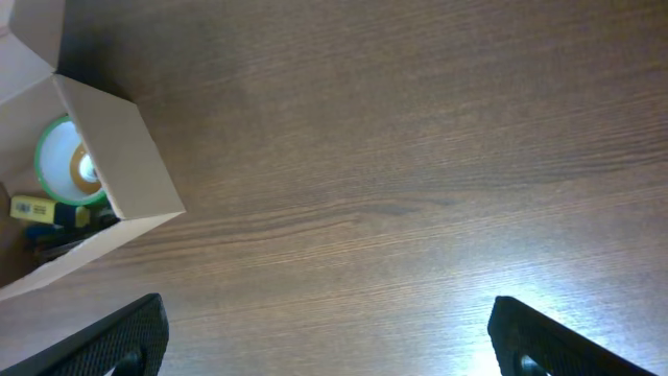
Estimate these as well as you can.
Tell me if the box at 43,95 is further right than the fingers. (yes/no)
No
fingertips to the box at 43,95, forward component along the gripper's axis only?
23.5 cm
